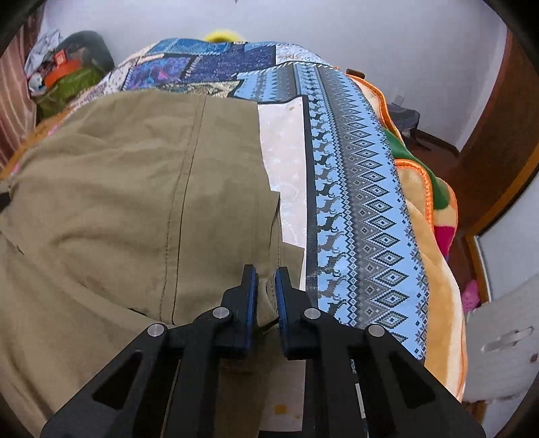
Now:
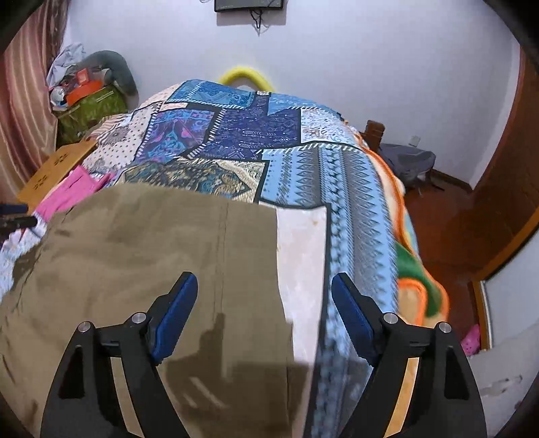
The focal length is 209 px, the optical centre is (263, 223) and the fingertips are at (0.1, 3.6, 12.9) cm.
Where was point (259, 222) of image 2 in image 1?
[234, 108]
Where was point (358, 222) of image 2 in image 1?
[339, 110]
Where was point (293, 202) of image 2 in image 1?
[268, 100]
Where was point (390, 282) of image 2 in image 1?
[385, 157]
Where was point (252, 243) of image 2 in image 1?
[228, 124]
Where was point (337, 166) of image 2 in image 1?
[312, 75]
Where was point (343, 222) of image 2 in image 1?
[322, 109]
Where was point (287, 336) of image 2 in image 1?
[274, 204]
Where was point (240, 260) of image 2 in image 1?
[213, 136]
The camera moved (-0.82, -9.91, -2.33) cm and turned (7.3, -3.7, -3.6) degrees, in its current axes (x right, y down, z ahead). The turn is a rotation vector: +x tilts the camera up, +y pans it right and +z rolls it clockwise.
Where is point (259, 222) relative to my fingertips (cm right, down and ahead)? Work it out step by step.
In image 1: (234, 108)
Lens distortion: too large to triangulate
Depth by eye: about 24.9 cm
Right of the camera = (x - centre x) * depth / focal length = (259 - 263) * 24.9 / 209 = -0.5 cm
Down from the camera = (y - centre y) * depth / focal length = (222 - 223) * 24.9 / 209 = -0.1 cm
Offset = (right, down, depth) - fingertips = (-0.5, -0.1, 24.9) - (0.1, 3.6, 12.9) = (-0.6, -3.7, 12.0) cm
Would closing now pinch that exact spot? no
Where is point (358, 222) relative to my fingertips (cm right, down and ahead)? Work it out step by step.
In image 1: (339, 110)
Lens distortion: too large to triangulate
Depth by eye: about 24.1 cm
Right of the camera: about 11.9 cm
Down from the camera: about -0.1 cm
Offset = (right, down, depth) - fingertips = (11.9, -0.1, 24.1) - (0.1, 3.6, 12.9) = (11.8, -3.7, 11.2) cm
Would closing now pinch that exact spot? no
